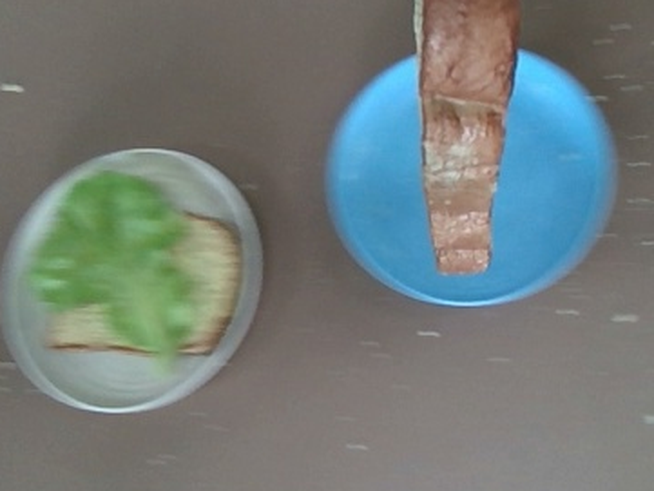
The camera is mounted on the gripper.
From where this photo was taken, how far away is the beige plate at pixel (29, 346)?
21 inches
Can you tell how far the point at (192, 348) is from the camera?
20 inches
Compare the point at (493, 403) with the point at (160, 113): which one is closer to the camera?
The point at (493, 403)
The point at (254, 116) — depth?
22 inches
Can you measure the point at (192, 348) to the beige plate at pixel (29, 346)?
5 inches
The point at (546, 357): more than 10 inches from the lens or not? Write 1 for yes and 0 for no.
1
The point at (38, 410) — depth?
22 inches
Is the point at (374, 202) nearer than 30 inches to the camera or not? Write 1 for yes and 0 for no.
1
